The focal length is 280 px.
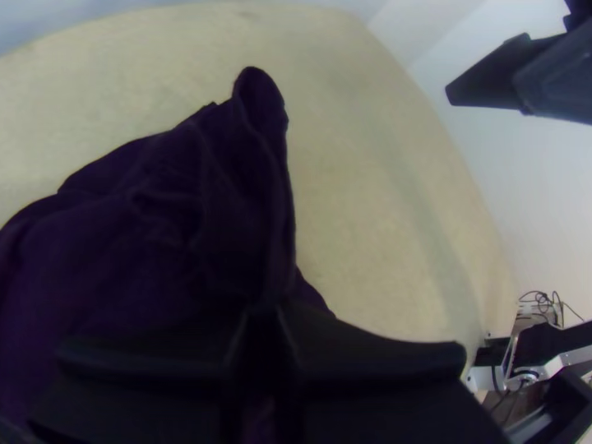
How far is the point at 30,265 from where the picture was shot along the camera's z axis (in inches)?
4.66

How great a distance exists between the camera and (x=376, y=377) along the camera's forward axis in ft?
0.129

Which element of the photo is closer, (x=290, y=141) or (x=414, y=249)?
(x=290, y=141)

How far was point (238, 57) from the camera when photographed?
0.283m

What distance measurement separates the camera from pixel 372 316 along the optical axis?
10.31 inches

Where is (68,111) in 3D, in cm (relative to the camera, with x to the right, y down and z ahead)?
(-19.3, -10.0, 17.3)

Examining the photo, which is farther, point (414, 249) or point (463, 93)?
point (414, 249)

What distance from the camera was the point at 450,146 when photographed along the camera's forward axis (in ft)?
1.555

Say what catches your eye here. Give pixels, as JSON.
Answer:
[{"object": "t-shirt", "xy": [133, 229]}]

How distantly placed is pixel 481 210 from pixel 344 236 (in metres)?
0.375

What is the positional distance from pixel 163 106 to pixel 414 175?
324 mm

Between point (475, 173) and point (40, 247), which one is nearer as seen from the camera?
point (40, 247)

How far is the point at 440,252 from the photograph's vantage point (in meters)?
0.350

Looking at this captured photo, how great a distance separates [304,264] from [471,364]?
33.6 centimetres

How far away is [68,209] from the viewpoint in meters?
0.138

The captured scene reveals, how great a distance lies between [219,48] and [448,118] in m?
0.503

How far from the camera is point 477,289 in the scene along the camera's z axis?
384 mm

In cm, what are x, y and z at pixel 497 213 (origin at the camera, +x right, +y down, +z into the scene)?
(44.1, -2.1, 50.4)
